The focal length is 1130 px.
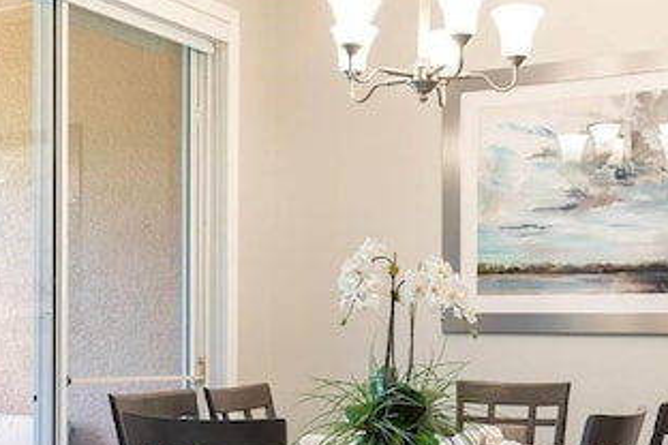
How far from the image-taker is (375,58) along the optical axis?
4869mm

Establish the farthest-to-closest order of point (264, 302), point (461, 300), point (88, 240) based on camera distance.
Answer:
point (264, 302), point (88, 240), point (461, 300)

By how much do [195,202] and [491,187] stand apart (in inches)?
47.6

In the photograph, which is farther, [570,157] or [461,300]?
[570,157]

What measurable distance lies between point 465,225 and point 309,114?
90 centimetres

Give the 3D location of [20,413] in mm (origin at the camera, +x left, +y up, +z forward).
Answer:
(1054, -643, 3691)

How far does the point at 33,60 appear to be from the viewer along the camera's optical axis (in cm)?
383

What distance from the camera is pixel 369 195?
15.9 ft

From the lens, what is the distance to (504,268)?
4.53 meters

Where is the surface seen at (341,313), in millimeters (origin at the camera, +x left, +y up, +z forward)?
(-31, -394, 4896)

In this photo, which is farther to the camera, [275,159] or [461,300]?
[275,159]

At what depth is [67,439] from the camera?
382 cm

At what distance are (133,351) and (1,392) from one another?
2.36 ft

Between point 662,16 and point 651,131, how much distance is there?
0.42 meters

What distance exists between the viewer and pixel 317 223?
498 cm

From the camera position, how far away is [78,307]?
396 centimetres

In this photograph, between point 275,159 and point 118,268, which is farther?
point 275,159

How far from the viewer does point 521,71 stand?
15.0 feet

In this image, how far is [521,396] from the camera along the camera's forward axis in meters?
3.87

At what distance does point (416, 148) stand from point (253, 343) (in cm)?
109

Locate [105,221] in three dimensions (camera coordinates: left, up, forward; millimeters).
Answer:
(845, 6, 4145)

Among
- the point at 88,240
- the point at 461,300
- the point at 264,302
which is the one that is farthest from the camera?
the point at 264,302

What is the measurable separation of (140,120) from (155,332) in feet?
2.74
